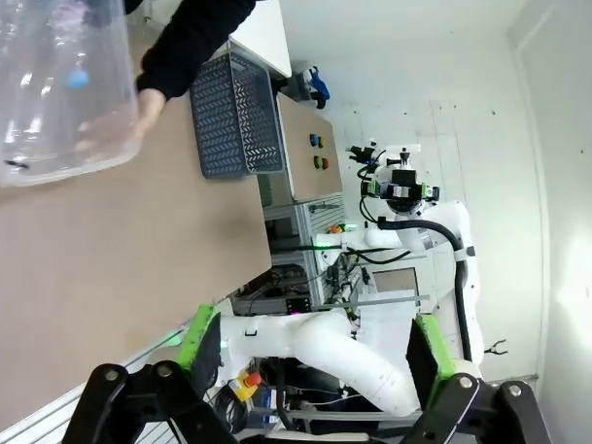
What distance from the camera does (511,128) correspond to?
8.047 feet

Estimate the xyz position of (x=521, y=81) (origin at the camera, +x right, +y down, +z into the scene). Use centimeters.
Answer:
(188.1, -118.7, 236.2)

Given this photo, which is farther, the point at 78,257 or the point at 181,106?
the point at 181,106

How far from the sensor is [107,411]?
0.075m

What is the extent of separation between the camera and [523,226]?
97.94 inches

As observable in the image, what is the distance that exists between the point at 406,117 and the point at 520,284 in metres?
1.699

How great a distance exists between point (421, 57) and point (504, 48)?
77.8 centimetres

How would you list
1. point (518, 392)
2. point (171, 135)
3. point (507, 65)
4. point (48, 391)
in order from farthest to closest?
1. point (507, 65)
2. point (171, 135)
3. point (48, 391)
4. point (518, 392)

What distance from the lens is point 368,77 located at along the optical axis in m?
2.751

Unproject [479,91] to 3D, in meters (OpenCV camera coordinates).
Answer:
(1.513, -1.080, 2.506)

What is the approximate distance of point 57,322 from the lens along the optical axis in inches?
17.04

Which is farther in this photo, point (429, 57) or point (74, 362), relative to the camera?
point (429, 57)

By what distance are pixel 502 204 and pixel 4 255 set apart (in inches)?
118.71

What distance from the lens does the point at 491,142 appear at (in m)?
2.520

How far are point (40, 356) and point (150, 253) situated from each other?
0.303 metres

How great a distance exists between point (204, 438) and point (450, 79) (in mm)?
3068

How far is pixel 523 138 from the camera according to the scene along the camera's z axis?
2.426 m

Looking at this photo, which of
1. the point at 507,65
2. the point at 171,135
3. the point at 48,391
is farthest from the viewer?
the point at 507,65

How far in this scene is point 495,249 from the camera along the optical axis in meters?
2.588

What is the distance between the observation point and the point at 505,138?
2.477 metres

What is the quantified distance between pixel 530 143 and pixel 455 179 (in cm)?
74.7

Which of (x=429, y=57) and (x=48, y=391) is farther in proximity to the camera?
(x=429, y=57)

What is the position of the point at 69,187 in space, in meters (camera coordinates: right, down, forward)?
(-0.359, -0.057, 0.480)
